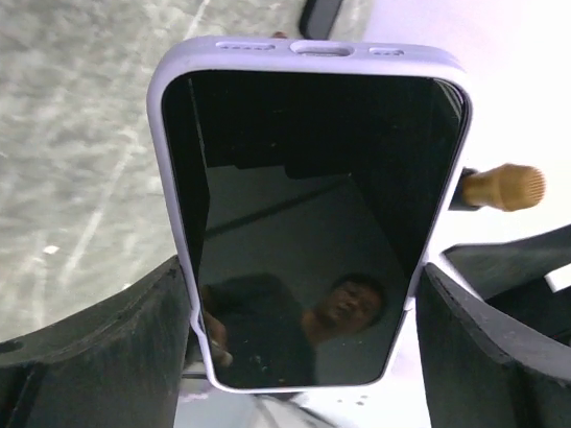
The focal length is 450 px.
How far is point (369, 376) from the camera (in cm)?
18.3
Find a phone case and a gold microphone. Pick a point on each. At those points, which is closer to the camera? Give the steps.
Phone case: pixel (210, 52), depth ~ 9.2 cm
Gold microphone: pixel (505, 188), depth ~ 43.5 cm
Compare the depths: 9.2 < 43.5
Answer: phone case
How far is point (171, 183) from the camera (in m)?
0.11
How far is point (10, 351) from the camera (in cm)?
7.2
